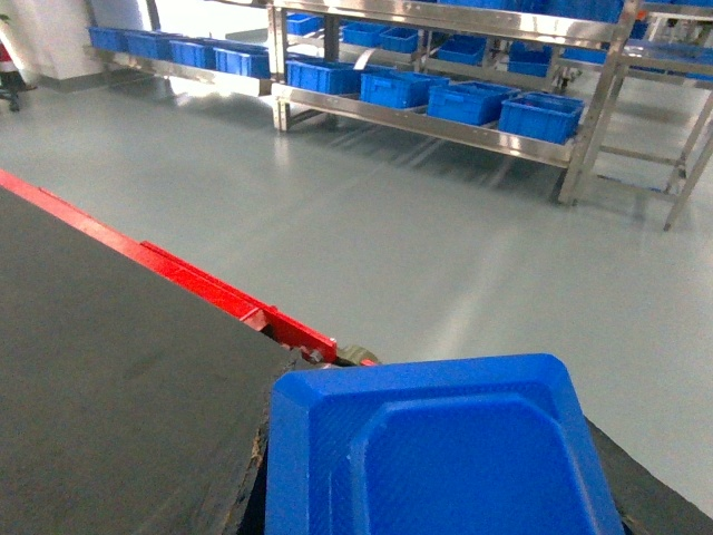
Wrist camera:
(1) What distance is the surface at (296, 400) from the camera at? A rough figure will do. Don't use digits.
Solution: Three inches.
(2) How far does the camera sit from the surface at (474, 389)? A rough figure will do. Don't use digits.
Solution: Three inches.
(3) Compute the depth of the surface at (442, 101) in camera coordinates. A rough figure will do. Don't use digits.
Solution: Ninety-eight inches.
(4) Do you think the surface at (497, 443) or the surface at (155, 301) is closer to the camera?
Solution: The surface at (497, 443).
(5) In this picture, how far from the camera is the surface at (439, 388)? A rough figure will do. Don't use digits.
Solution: Three inches.
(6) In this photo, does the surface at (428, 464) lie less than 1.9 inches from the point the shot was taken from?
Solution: No.
